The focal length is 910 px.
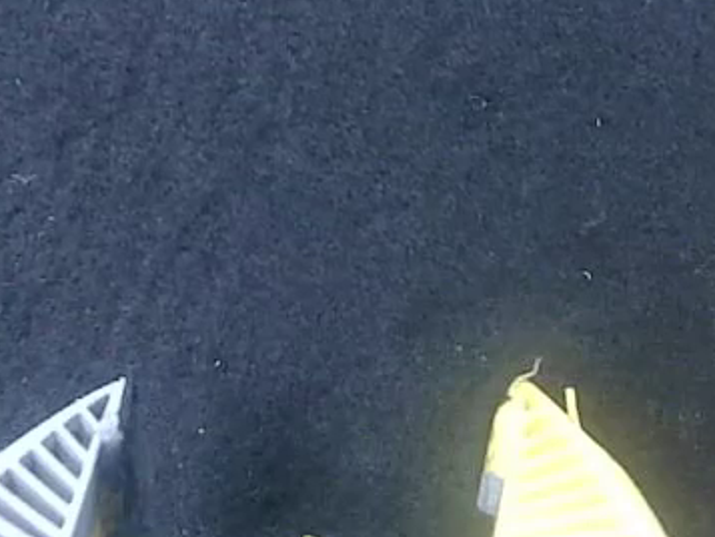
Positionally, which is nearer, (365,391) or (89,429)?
(89,429)

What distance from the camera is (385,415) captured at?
18.7 centimetres

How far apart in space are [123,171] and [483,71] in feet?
0.302

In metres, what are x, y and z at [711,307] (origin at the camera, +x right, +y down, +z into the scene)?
(0.077, 0.009, 0.211)

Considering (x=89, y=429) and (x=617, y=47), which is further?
(x=617, y=47)

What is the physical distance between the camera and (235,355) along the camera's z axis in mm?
189

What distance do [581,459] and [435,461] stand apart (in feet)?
0.216

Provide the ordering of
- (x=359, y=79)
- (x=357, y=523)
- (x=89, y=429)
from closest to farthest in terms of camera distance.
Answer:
(x=89, y=429) → (x=357, y=523) → (x=359, y=79)

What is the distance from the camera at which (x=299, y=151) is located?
8.42 inches

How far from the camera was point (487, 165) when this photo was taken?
0.219 meters

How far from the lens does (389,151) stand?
21.8cm

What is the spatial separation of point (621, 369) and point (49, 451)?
0.128 metres

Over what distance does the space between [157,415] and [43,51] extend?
3.86 inches

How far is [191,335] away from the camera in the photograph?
0.623ft

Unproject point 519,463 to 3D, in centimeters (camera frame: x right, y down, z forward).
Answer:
(2.1, 2.6, 12.3)

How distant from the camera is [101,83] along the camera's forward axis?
214mm

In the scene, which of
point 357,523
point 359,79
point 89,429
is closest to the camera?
point 89,429

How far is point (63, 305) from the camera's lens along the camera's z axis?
187 millimetres

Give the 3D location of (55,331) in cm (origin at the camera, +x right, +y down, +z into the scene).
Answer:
(-6.3, 1.3, 18.5)

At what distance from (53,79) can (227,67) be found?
1.66 inches

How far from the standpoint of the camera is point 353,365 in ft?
0.628

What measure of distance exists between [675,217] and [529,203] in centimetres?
3.3

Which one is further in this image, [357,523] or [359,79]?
[359,79]
